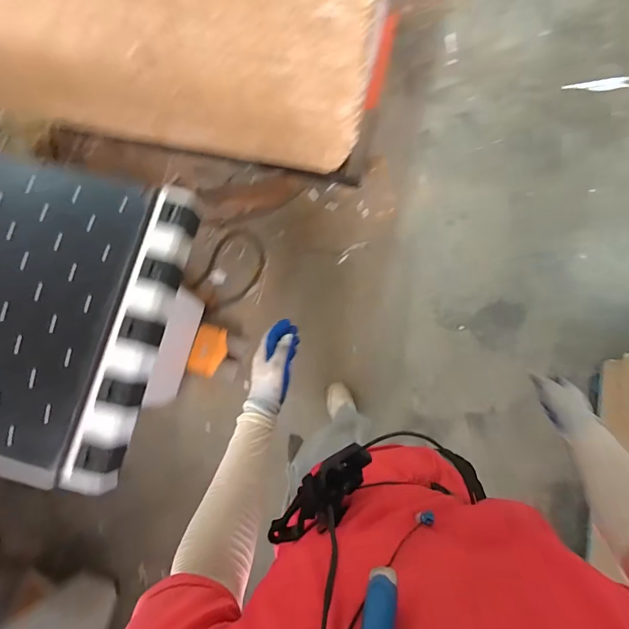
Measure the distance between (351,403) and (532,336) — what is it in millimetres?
826

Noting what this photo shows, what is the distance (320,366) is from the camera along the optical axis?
1.785m

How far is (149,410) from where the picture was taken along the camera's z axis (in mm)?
1543

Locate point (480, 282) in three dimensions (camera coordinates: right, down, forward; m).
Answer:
(0.723, -0.137, 1.690)

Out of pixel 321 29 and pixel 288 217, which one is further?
pixel 288 217

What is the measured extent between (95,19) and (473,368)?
5.351 feet

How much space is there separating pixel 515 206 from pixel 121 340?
156.9cm

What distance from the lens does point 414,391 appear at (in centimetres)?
161.7

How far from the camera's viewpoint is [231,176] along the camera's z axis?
1779 mm

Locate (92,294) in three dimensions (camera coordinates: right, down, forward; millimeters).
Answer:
(-406, -36, 708)

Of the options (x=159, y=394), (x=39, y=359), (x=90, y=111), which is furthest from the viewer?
(x=159, y=394)

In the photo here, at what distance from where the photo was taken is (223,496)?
1.684ft

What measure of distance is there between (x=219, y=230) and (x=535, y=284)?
4.550 feet

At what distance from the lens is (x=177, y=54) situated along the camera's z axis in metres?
0.922

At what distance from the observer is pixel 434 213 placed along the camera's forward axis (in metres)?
1.740

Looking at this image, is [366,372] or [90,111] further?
[366,372]

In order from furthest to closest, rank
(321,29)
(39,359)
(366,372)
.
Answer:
(366,372) → (321,29) → (39,359)

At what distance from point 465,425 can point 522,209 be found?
3.002ft

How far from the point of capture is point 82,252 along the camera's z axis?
0.727 m

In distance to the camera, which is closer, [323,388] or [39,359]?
[39,359]

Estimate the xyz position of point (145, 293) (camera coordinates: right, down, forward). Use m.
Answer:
(-0.306, -0.039, 0.704)

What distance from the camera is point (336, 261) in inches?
69.36

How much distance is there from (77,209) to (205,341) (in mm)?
922
